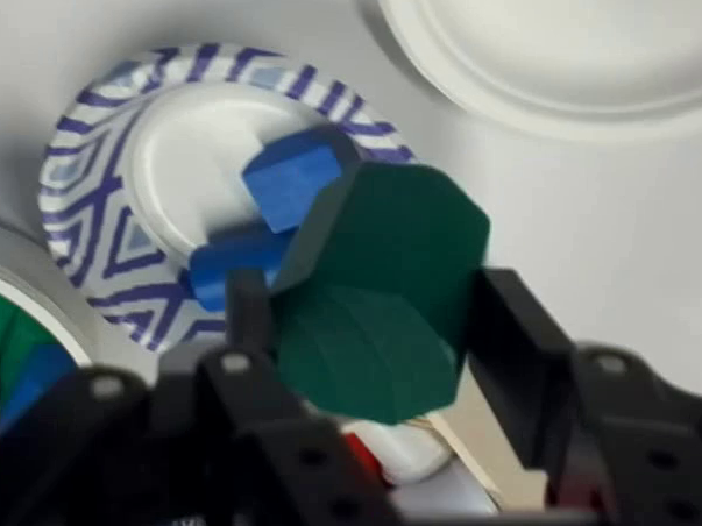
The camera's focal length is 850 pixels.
**Locate a blue-patterned bowl and estimate the distance from the camera (cm).**
(90, 189), 33.2 cm

**How distant is the spot at (25, 427) from the green block at pixel (392, 258) (cm)?**
8.0 cm

